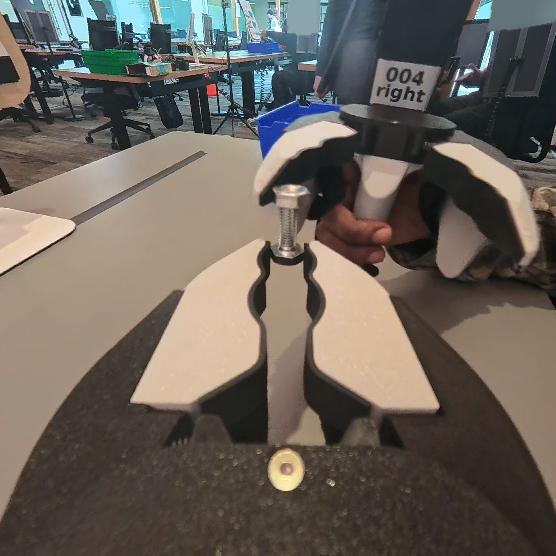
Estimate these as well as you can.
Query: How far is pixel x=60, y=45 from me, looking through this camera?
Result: 3886 millimetres
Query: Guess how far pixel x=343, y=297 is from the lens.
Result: 93 millimetres
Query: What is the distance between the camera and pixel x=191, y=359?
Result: 74 millimetres
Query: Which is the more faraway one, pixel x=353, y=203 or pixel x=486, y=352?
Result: pixel x=486, y=352
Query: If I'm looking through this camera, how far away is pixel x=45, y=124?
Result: 3649 millimetres
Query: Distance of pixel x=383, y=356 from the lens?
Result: 74 millimetres
